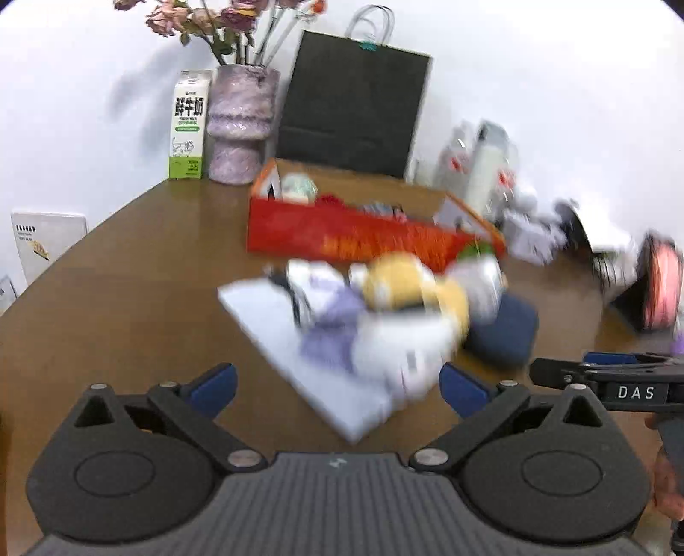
How much distance separates the camera from the point at (303, 90)? Round it.
Approximately 49 centimetres.

Is the point at (502, 107) nearer to the point the photo was taken from than the point at (326, 394)? Write 1 for yes and 0 for no.
0

how far away is the point at (592, 141) from the camera in this shot
Round it.
61 centimetres, roughly.

Which is closer to the camera if you compare the point at (414, 252) and the point at (419, 300)?
I'd say the point at (419, 300).

Looking at this photo, what's the depth of the point at (579, 248)? Round it.
71 centimetres.

Please determine how far apart the point at (414, 252) and the point at (303, 90) are. Round it.
About 37 centimetres.

Find the real distance, not the image one, between the point at (592, 141) and the point at (502, 107). Round it.
They're about 33 centimetres apart.

